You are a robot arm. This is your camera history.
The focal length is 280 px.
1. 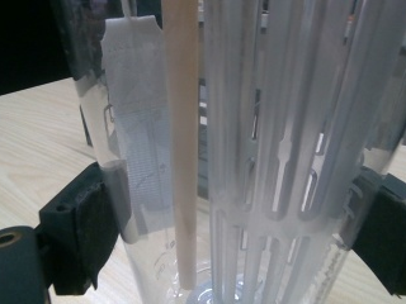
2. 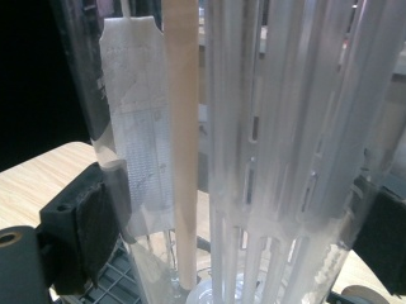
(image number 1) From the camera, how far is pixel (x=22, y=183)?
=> 31.5 cm, roughly.
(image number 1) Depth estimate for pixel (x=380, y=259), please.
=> The depth is 7.5 cm.
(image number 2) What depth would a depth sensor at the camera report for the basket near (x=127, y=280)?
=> 24.7 cm.
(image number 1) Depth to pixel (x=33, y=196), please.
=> I'd estimate 29.4 cm.
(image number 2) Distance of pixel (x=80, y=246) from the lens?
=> Pixel (x=80, y=246) sits about 6.6 cm away.
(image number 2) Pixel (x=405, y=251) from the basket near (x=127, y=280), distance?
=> That's roughly 23.3 cm.
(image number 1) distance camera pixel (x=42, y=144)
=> It's about 39.0 cm away.
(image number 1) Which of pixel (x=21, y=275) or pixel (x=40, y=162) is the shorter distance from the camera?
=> Pixel (x=21, y=275) is closest.
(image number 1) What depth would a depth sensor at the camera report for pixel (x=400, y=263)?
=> Estimated at 6.8 cm.
